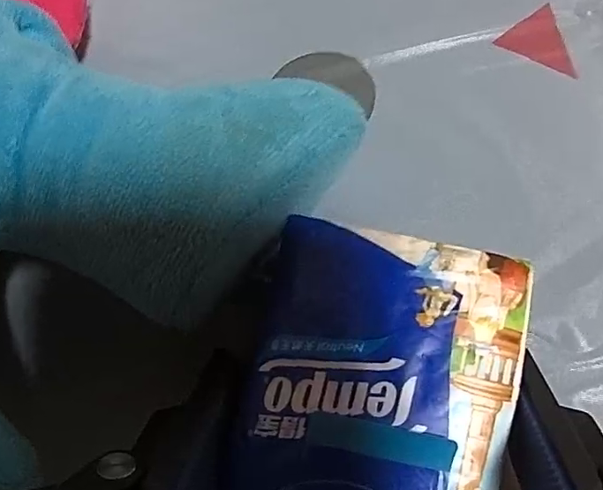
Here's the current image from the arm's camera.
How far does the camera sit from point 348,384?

98 millimetres

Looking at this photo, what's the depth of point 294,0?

159 millimetres

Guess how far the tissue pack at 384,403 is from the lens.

95 millimetres

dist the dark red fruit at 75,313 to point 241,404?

The camera can't see the dark red fruit from here.

